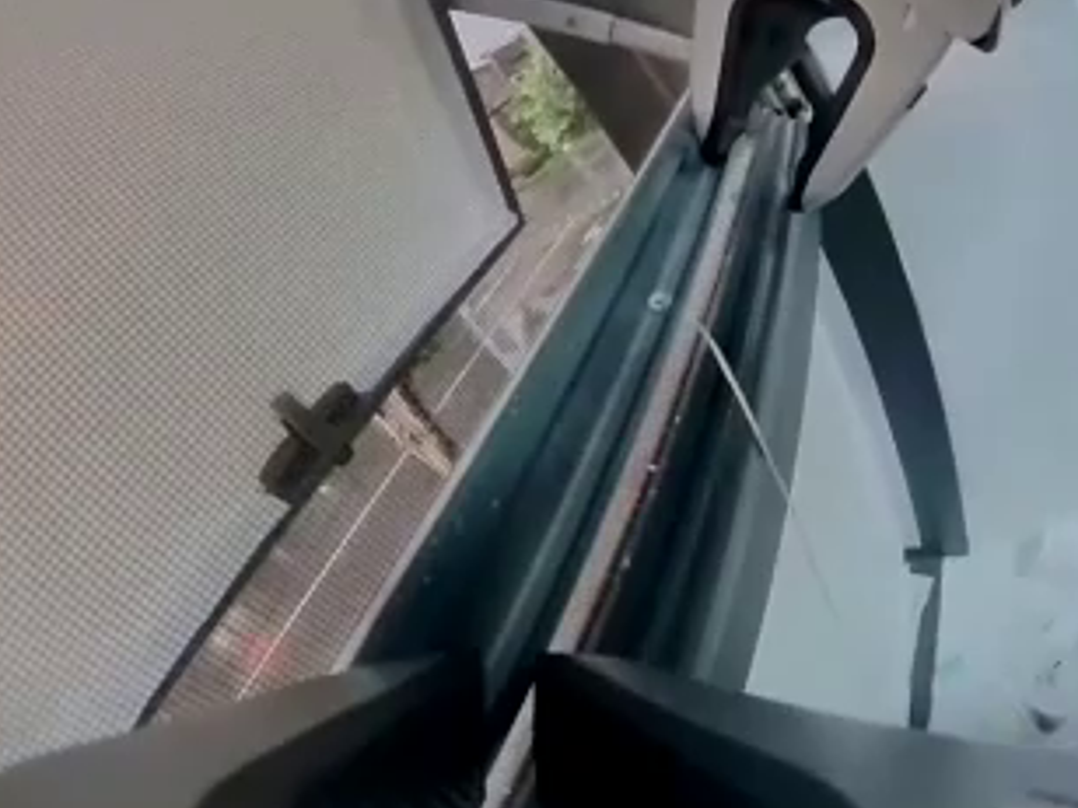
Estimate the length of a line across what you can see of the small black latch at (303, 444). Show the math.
Physical size ~ 11.2 cm
Edges: (279, 494), (333, 385)
Size in the image = sqrt((333 - 279)**2 + (494 - 385)**2) = 122 px
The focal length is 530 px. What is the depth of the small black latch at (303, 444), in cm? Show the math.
Depth = focal length * physical size / size in the image = 530 * 11.2 / 122 = 48.7 cm
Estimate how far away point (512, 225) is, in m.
0.66
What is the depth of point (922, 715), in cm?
66.3
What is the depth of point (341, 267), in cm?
48.5
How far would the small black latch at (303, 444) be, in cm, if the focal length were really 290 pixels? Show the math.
Depth = focal length * physical size / size in the image = 290 * 11.2 / 122 = 26.6 cm
